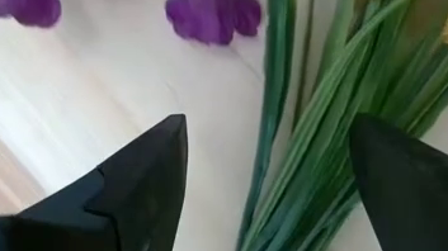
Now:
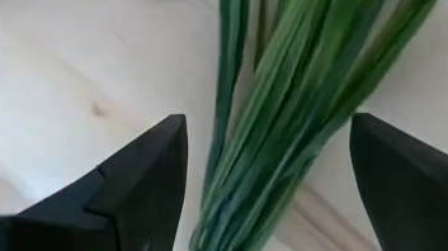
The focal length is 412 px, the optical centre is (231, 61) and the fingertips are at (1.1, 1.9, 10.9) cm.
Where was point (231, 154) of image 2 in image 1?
[268, 205]
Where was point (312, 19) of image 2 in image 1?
[352, 82]
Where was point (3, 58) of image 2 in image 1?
[71, 97]
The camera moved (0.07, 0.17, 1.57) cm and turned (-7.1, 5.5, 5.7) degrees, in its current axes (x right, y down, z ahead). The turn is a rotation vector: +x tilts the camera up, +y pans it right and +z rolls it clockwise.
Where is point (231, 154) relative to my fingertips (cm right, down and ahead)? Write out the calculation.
Match in image 1: (268, 205)
Lens distortion: small
With the camera's turn undone = (268, 205) rotated by (7.1, -5.5, -5.7) degrees = (239, 147)
Disparity in x = 239 - 231 = 8 px, too small to triangulate
Estimated depth ≈ 11.5 cm
Right of the camera = (x - centre x) × depth / focal length = (231 - 231) × 11.5 / 412 = 0.0 cm
Down from the camera = (y - centre y) × depth / focal length = (154 - 61) × 11.5 / 412 = 2.6 cm
From the fingertips = (right, down, depth) - fingertips = (0.0, 2.6, 11.5) - (1.1, 1.9, 10.9) = (-1.1, 0.7, 0.6) cm
Between the fingers? yes
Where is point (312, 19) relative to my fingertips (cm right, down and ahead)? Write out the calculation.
Match in image 1: (352, 82)
Lens distortion: small
With the camera's turn undone = (352, 82) rotated by (7.1, -5.5, -5.7) degrees = (309, 21)
Disparity in x = 309 - 312 = -3 px, too small to triangulate
Estimated depth ≈ 10.2 cm
Right of the camera = (x - centre x) × depth / focal length = (312 - 231) × 10.2 / 412 = 2.0 cm
Down from the camera = (y - centre y) × depth / focal length = (19 - 61) × 10.2 / 412 = -1.0 cm
From the fingertips = (right, down, depth) - fingertips = (2.0, -1.0, 10.2) - (1.1, 1.9, 10.9) = (0.9, -2.9, -0.7) cm
Between the fingers? no
